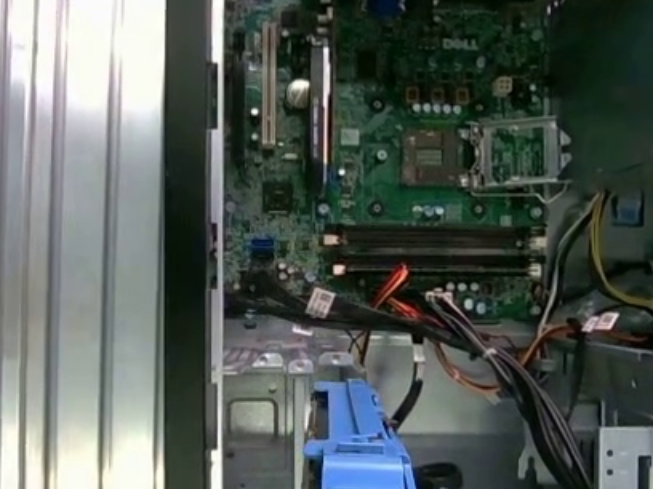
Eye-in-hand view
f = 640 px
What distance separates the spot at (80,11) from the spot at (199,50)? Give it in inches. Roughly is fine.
Close to 9 in.

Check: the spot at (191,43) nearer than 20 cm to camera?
No.

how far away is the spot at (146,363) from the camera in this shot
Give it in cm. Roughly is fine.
About 45 cm from the camera.

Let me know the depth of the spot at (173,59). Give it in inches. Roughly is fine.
12 in from the camera.

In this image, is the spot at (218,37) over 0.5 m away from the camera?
No.

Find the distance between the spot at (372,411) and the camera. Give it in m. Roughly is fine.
0.17 m, roughly.

